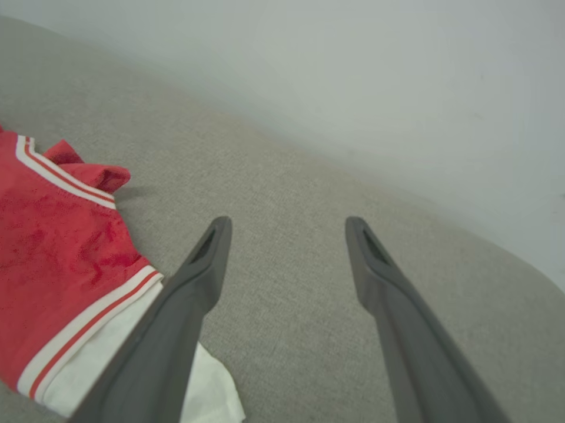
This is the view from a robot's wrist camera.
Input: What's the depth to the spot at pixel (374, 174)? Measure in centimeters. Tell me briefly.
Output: The spot at pixel (374, 174) is at a depth of 57.6 cm.
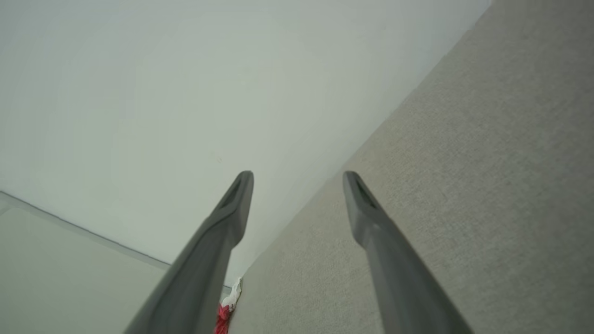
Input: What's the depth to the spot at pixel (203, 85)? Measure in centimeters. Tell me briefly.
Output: The spot at pixel (203, 85) is at a depth of 60.5 cm.
